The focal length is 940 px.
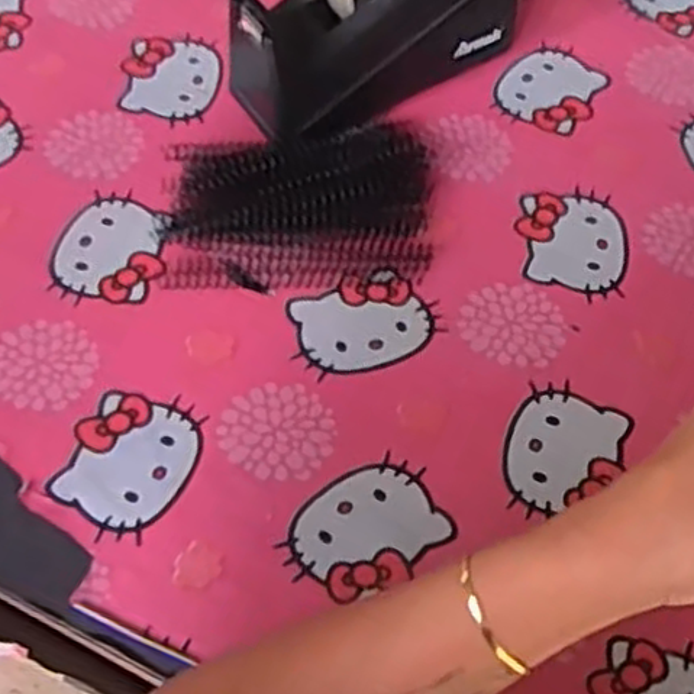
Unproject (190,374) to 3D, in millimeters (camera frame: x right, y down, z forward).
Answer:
(-94, 17, 576)

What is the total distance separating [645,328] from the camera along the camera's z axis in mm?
588

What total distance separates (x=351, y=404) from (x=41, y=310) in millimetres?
206

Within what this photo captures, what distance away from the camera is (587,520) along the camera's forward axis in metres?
0.290

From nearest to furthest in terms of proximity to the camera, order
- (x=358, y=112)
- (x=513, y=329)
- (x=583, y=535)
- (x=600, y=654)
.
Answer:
(x=583, y=535), (x=600, y=654), (x=513, y=329), (x=358, y=112)

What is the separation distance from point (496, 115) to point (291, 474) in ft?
1.045

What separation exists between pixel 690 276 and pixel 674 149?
114mm

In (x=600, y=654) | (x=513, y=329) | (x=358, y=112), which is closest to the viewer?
(x=600, y=654)

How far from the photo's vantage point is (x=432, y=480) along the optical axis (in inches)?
21.12

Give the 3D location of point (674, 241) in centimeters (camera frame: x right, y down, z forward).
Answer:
(22.1, -7.2, 62.4)

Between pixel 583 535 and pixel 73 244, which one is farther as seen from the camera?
pixel 73 244

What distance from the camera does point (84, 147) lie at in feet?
2.251

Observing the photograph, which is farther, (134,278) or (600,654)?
(134,278)

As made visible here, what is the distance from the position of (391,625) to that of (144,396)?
0.296 meters

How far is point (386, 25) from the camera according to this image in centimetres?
64.4

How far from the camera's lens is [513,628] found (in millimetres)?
303

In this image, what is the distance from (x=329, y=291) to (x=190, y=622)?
0.735 feet

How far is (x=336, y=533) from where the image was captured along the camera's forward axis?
522 mm

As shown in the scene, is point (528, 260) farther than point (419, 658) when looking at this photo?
Yes

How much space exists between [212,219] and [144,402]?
13.3 centimetres

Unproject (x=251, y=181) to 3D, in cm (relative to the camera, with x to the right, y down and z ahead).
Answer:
(-6.2, -10.8, 63.0)

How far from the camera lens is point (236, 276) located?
61.4cm

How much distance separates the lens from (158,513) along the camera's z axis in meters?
0.533
